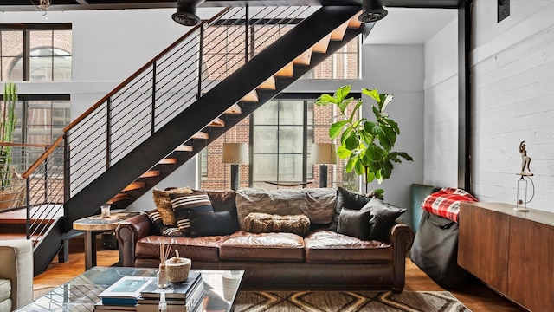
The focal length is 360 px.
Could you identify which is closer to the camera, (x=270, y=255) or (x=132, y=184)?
(x=270, y=255)

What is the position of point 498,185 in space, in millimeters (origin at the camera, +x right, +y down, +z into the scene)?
(2046, 276, 3359)

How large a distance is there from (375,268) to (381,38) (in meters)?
3.24

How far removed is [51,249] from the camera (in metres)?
3.96

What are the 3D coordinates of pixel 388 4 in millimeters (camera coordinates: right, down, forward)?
(1194, -1621, 3898)

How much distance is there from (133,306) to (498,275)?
96.4 inches

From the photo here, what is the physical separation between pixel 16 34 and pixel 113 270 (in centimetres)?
494

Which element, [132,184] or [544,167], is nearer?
[544,167]

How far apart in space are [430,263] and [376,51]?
3.05 metres

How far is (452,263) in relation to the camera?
3414mm

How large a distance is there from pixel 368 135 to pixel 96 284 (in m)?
3.25

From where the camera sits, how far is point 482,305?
304 cm

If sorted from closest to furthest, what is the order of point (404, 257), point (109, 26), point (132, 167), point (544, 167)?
point (544, 167) → point (404, 257) → point (132, 167) → point (109, 26)

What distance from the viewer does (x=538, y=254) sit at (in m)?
2.20

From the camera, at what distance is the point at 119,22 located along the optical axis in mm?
5406

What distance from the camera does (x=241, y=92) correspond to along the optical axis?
12.9ft

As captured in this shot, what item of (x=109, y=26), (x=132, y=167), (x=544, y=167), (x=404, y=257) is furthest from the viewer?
(x=109, y=26)

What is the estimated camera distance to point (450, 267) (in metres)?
3.41

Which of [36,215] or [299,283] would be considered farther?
[36,215]

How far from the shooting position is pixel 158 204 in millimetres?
3816

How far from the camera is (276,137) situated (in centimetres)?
545

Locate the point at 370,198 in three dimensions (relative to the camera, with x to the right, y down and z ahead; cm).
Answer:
(102, 46, 398)

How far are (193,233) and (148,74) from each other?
98.3 inches
